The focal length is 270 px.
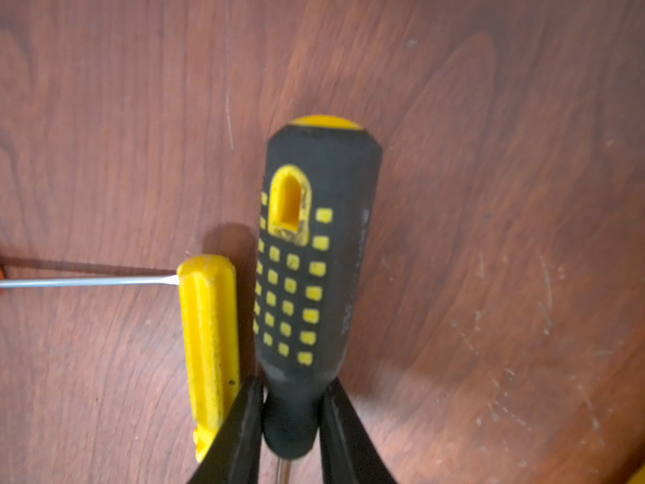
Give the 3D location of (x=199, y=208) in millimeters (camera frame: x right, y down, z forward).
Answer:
(-40, -10, 83)

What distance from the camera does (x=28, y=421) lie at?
100 mm

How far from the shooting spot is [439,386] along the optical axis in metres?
0.10

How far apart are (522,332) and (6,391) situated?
19.5cm

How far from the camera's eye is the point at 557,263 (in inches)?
3.67

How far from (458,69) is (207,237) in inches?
3.41

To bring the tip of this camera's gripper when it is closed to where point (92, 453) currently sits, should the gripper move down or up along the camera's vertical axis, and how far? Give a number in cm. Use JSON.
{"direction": "down", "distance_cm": 3.4}

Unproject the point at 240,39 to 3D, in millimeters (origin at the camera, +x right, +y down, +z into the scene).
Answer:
(-23, -53, 73)

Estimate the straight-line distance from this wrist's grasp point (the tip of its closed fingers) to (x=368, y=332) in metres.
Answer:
0.03

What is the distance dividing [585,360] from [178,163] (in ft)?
0.48

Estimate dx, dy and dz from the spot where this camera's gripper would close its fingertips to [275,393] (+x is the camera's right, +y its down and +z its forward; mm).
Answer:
(-3, -10, -20)

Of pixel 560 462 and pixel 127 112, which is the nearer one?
pixel 127 112

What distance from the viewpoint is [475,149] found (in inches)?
3.30

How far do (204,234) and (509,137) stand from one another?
0.10 metres

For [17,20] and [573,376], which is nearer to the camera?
[17,20]

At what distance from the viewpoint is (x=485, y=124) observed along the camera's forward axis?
0.08 metres

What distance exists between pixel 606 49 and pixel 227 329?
0.13 metres

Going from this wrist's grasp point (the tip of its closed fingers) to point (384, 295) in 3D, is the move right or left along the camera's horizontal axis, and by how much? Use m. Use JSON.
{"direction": "right", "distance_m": 0.030}

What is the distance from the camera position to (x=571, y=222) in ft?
0.30

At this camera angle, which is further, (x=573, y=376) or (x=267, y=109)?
(x=573, y=376)

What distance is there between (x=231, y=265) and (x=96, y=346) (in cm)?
6.5

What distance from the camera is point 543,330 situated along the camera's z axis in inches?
3.88

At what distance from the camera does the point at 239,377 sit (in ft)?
0.30

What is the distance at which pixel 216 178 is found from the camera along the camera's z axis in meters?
0.08

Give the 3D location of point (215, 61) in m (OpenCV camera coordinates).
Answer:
(-0.031, -0.048, 0.074)
